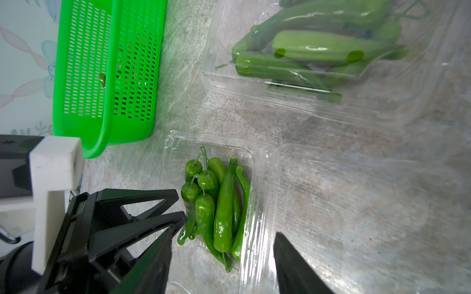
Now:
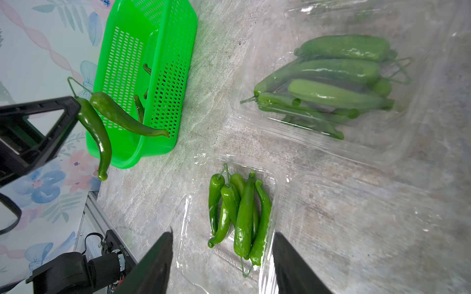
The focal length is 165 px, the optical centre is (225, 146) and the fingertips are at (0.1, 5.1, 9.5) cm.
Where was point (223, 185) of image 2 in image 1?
[200, 172]
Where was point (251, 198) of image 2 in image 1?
[231, 186]
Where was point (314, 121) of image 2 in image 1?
[305, 82]
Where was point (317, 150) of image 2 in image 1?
[309, 119]
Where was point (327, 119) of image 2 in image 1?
[321, 79]
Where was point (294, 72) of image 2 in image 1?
[279, 22]
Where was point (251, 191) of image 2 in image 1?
[231, 179]
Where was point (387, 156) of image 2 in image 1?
[395, 118]
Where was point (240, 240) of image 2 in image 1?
[220, 235]
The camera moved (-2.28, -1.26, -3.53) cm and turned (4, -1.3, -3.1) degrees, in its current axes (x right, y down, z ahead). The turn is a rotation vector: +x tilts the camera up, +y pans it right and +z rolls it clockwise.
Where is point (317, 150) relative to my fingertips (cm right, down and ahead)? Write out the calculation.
Same point in image 1: (309, 119)
Lens distortion: small, but non-square pixels can throw off triangulation
Estimated depth ≈ 21.0 cm
Right of the camera = (x - centre x) * depth / focal length = (317 - 225) * 21.0 / 165 = 11.7 cm
Down from the camera = (y - centre y) * depth / focal length = (150 - 146) * 21.0 / 165 = 0.5 cm
From the fingertips = (right, down, depth) - fingertips = (11.7, 0.5, 21.0) - (0.1, 5.1, 9.5) = (11.6, -4.6, 11.5) cm
Between the fingers? no
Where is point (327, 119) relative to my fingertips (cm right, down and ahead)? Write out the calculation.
Same point in image 1: (321, 79)
Lens distortion: small
Corrected for the turn = (321, 79) rotated by (-4, 1.3, 3.1) degrees = (327, 97)
Disparity in y = 97 - 119 = -22 px
Pixels from centre = 97 - 146 = -49 px
Depth = (focal length * move down - pixels from centre * move ahead) / disparity = (165 * (-1.26) - (-49) * (-3.53)) / (-22) = (-207.9 - 172.97) / (-22) = -380.87 / (-22) = 17.3 cm
Right of the camera ≈ 10.8 cm
Down from the camera ≈ -2.7 cm
From the fingertips = (right, down, depth) - fingertips = (10.8, -2.7, 17.3) - (0.1, 5.1, 9.5) = (10.7, -7.8, 7.8) cm
Between the fingers? no
